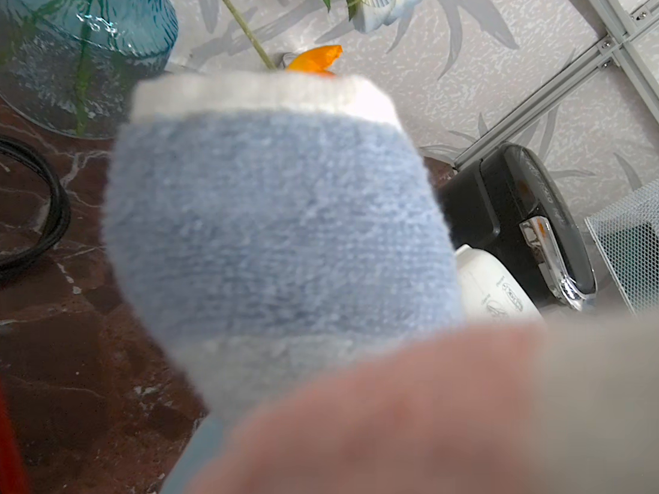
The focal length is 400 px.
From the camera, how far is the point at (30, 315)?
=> I'd estimate 338 mm.
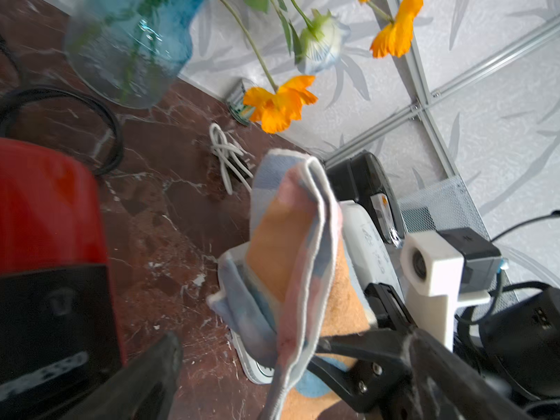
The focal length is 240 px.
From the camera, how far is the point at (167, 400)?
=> I'd estimate 88 mm.
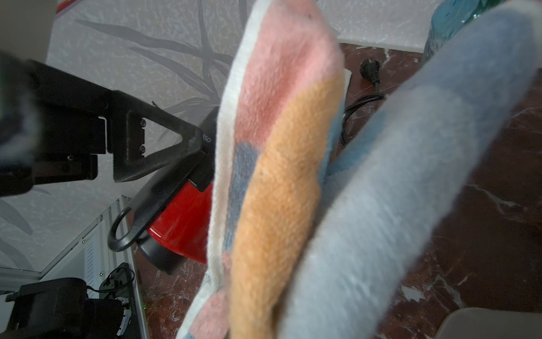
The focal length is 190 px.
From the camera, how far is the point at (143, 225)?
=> I'd estimate 153 mm.
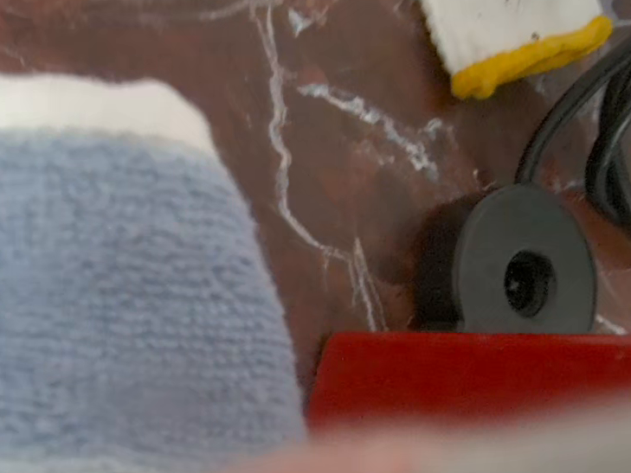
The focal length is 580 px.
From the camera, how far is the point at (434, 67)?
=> I'd estimate 218 mm.
